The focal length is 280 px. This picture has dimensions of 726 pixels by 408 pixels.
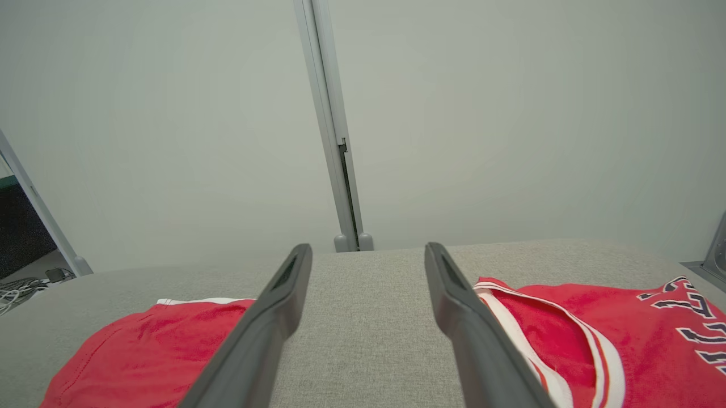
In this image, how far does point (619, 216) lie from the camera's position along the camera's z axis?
0.670 meters

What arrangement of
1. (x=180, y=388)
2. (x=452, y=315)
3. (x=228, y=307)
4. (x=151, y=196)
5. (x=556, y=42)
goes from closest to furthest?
(x=452, y=315) → (x=180, y=388) → (x=228, y=307) → (x=556, y=42) → (x=151, y=196)

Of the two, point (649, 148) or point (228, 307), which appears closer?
point (228, 307)

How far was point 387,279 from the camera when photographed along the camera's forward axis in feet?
1.186

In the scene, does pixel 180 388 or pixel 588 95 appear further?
pixel 588 95

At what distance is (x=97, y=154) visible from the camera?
78.4 centimetres

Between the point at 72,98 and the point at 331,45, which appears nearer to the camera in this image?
the point at 331,45

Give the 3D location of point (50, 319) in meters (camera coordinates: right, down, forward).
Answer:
(-0.484, 0.145, 0.410)

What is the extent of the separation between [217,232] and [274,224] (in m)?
0.188

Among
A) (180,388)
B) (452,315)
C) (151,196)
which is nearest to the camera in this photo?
(452,315)

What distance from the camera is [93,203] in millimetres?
856

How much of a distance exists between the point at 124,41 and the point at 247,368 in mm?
947

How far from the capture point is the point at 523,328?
0.227 m

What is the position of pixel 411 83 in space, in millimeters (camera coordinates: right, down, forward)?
(111, -320, 615)

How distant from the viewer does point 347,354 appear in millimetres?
258

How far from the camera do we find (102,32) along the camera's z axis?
65.0 cm

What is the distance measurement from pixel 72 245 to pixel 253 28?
97.9 centimetres

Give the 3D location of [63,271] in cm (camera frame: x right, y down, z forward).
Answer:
(-146.3, 22.1, 131.0)

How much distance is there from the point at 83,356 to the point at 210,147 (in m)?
0.626

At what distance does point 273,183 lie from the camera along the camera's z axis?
755mm

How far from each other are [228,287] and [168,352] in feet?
0.564

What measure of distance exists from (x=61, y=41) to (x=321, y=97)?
2.298 ft

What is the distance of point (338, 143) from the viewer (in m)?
0.693
